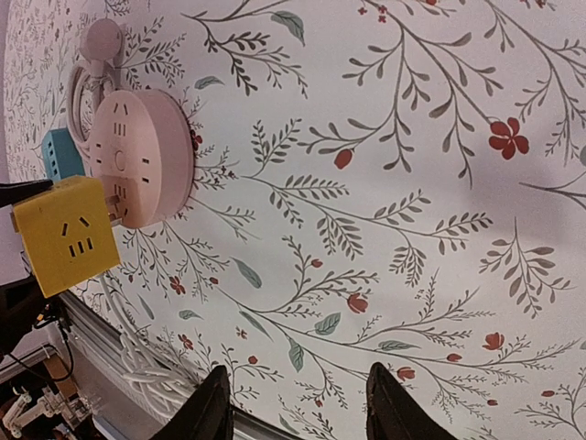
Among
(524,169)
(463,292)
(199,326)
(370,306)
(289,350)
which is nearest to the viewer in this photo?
(524,169)

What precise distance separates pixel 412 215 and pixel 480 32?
0.09m

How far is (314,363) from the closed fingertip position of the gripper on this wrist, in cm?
11.4

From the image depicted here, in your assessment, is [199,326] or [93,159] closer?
[93,159]

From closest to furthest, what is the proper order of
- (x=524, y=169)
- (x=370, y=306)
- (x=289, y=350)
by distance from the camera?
(x=524, y=169) < (x=370, y=306) < (x=289, y=350)

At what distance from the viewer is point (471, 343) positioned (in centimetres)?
14.2

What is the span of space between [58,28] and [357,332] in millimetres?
460

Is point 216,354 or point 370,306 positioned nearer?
point 370,306

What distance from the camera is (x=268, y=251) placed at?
0.619 ft

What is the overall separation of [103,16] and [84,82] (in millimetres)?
70

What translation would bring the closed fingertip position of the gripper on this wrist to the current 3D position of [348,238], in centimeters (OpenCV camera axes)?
(2.7, -4.2, 6.8)

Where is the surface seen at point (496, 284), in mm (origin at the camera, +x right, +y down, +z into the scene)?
(99, 32, 129)

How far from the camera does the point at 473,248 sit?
131 mm

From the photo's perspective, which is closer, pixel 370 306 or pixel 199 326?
pixel 370 306

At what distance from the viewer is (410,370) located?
164 millimetres

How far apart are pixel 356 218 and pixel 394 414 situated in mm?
105

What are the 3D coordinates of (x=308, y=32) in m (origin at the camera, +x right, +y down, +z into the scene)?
(0.007, -0.094, 0.140)

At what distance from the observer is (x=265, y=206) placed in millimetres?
181

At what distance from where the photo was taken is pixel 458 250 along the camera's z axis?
0.443 feet

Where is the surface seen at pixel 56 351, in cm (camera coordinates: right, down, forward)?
(-69.9, 39.1, 67.5)

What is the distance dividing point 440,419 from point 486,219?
0.451ft

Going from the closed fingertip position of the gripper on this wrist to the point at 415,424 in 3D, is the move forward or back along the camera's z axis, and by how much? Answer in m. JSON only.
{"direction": "back", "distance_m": 0.036}

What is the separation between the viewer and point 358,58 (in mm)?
133

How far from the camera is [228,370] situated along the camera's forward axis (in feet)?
0.81

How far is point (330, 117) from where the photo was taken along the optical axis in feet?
0.49

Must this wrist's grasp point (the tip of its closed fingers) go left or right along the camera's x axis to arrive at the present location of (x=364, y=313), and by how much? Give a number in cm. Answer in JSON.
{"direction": "right", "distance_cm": 3.9}

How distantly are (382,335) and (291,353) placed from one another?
0.229 feet
